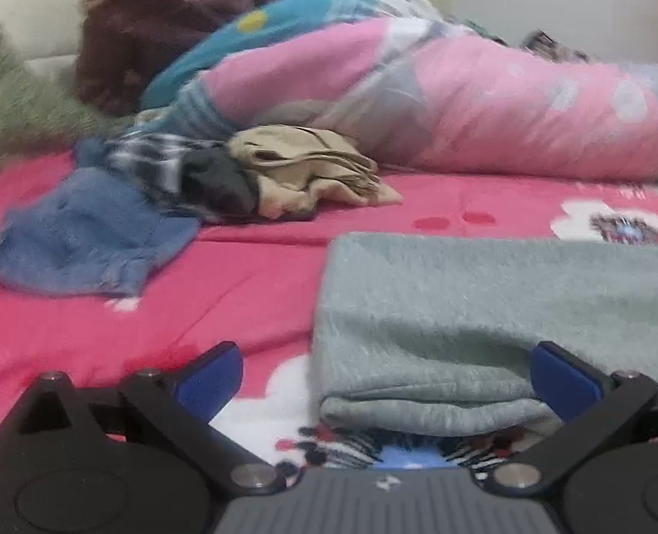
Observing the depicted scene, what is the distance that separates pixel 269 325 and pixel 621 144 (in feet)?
2.398

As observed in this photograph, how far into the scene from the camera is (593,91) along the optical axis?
674 millimetres

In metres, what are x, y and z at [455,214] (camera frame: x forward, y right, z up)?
(0.567, 0.165, 0.069)

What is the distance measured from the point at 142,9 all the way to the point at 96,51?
5.54 inches

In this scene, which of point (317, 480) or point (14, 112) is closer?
point (317, 480)

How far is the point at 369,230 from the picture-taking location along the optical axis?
51.6 centimetres

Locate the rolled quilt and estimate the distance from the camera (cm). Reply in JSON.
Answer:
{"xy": [473, 101], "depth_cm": 65.7}

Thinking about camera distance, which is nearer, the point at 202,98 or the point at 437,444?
the point at 437,444

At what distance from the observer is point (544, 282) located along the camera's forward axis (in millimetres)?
345

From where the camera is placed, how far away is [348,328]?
26.9 centimetres

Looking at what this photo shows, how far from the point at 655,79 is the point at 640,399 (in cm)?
95.5

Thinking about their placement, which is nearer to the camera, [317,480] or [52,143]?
[317,480]

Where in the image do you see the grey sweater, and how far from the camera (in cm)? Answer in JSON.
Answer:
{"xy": [532, 310], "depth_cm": 30.7}

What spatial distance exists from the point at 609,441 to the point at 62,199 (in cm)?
48.3

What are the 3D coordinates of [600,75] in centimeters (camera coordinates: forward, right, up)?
(70.0, 52.9, 37.7)

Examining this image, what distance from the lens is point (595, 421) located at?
0.227 ft

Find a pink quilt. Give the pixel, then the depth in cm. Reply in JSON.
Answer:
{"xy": [502, 101], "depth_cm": 65.4}

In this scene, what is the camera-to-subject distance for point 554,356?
111 millimetres

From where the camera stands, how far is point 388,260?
0.376 meters

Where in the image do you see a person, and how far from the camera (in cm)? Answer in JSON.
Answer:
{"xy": [167, 11], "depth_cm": 78.0}

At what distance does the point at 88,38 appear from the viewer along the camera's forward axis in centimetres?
77.7

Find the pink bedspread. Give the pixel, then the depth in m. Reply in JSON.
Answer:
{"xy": [262, 275], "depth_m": 0.390}
